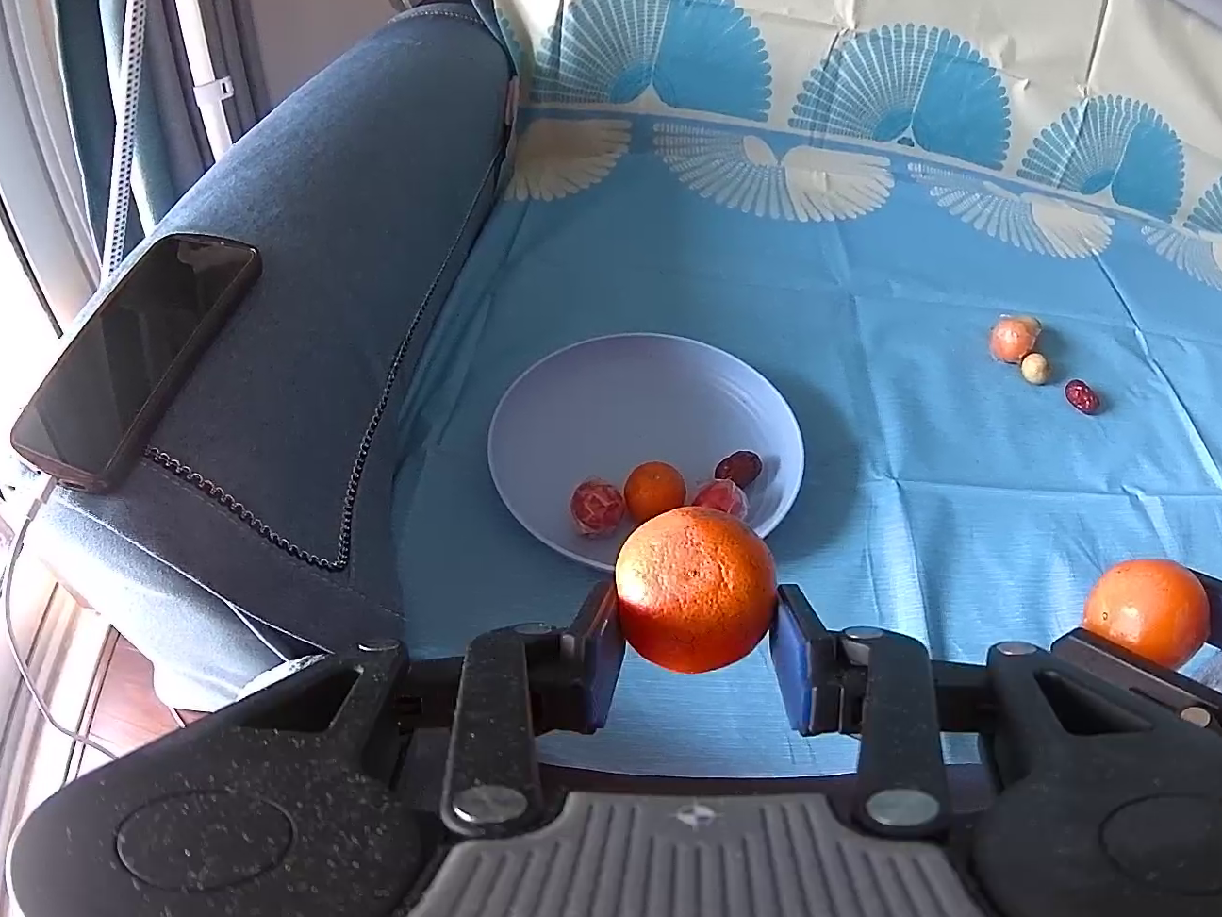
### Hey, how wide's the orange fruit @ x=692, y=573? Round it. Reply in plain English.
Around 0.03 m, I'd say.

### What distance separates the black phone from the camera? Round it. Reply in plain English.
Maybe 0.24 m.

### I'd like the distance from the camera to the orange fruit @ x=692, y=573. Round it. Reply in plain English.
It's roughly 0.14 m from the lens.

